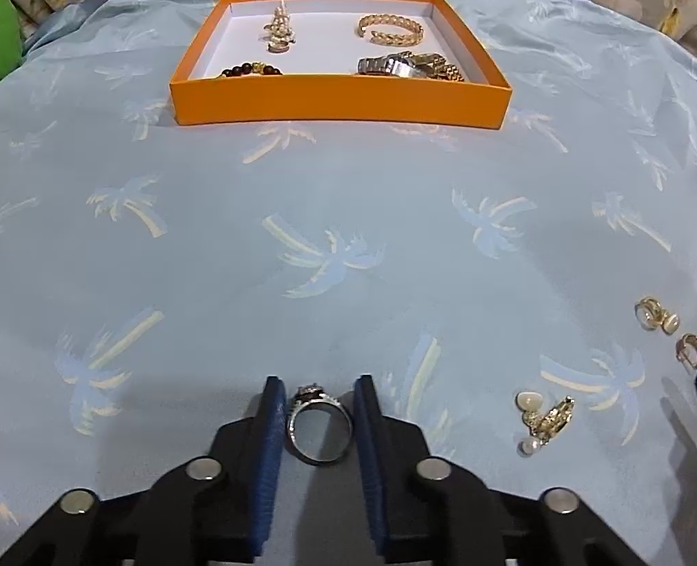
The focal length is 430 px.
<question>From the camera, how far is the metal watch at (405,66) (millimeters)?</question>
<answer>266</answer>
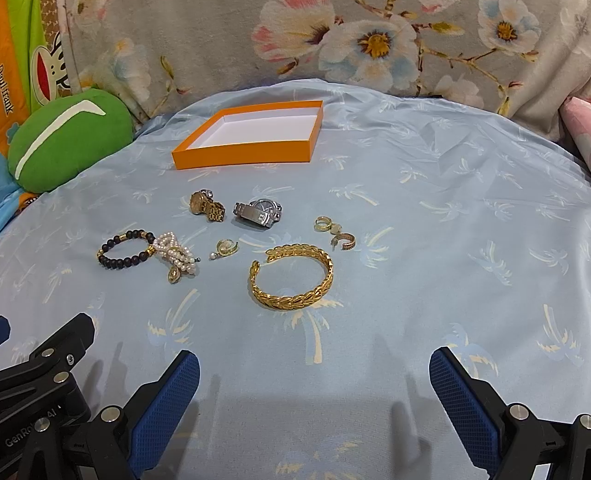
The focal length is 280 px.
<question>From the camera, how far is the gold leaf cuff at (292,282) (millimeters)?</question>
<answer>192</answer>
